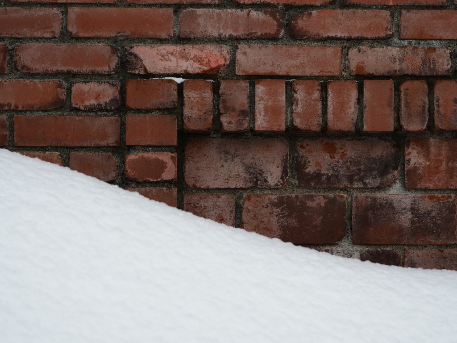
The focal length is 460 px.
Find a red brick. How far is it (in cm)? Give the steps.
Pixel: (120, 22)
Opposite edges: (67, 21), (172, 23)
Size in the image = √((172 − 67)² + (23 − 21)²) = 105 px
True size ≈ 21.0 cm
Distance from the camera = focal length × true size ÷ size in the image = 460 × 21.0 ÷ 105 = 92.0 cm
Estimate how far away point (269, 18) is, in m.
0.936
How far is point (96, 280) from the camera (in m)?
0.675
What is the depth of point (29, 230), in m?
0.719
